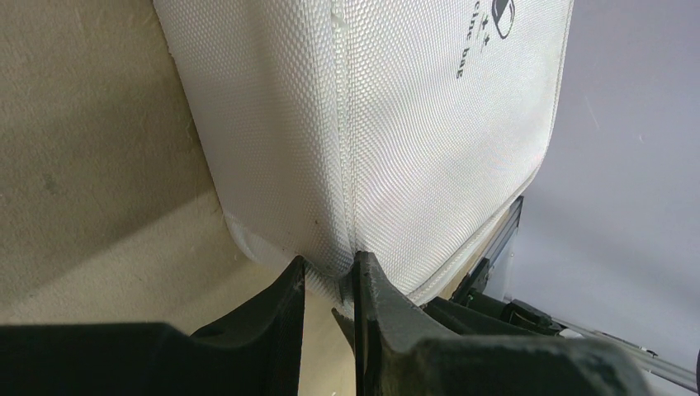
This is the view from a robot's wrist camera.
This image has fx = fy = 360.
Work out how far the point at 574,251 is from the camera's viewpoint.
~28.7 inches
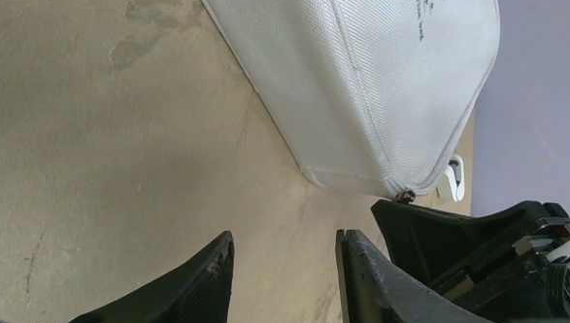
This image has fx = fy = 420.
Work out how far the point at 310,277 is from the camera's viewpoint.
~14.8 inches
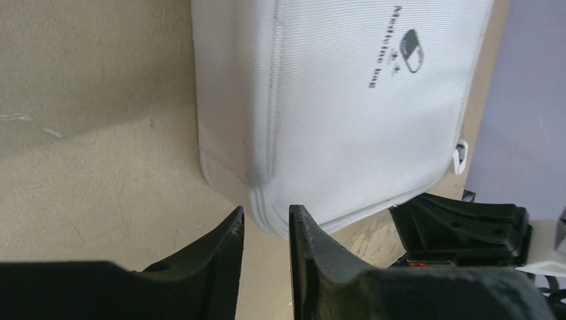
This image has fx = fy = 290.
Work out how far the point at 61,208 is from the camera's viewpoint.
~6.9 inches
